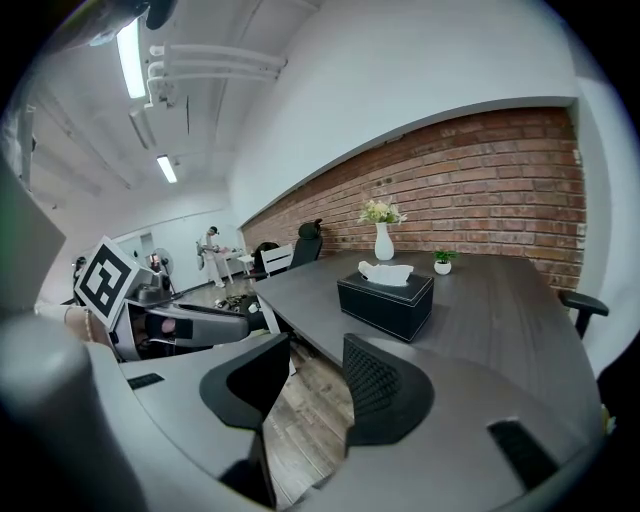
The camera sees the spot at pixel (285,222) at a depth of 195.8 centimetres.
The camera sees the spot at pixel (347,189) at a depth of 107.4 centimetres.
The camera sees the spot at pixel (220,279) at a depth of 355.0 centimetres.
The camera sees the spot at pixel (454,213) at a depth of 59.3 centimetres.
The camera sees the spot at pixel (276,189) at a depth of 164.4 centimetres.
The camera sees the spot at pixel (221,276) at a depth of 368.9 centimetres.
